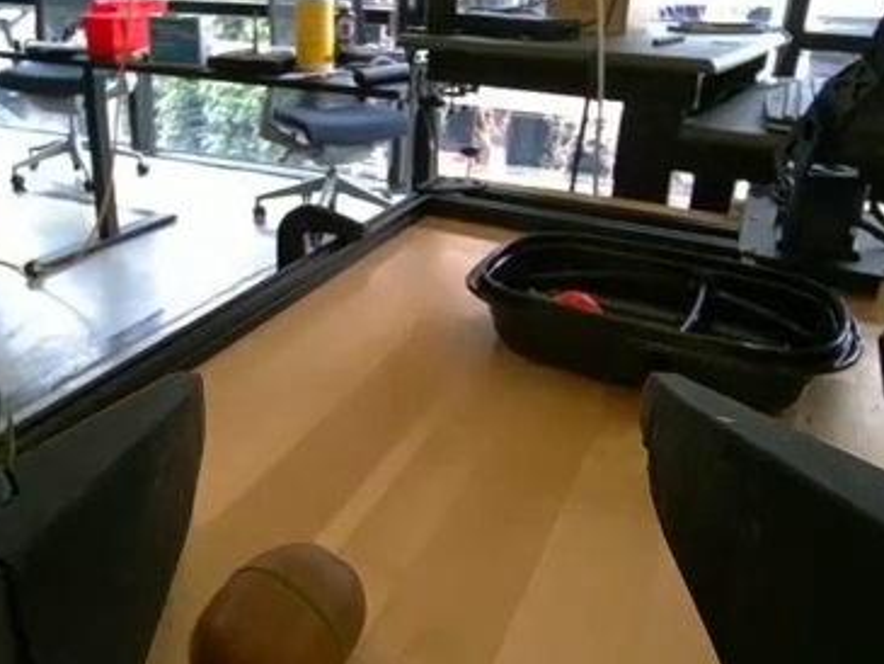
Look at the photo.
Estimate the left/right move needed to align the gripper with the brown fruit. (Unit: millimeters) left: 35 millimeters
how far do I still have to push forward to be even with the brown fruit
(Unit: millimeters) 105 millimeters
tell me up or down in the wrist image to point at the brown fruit down
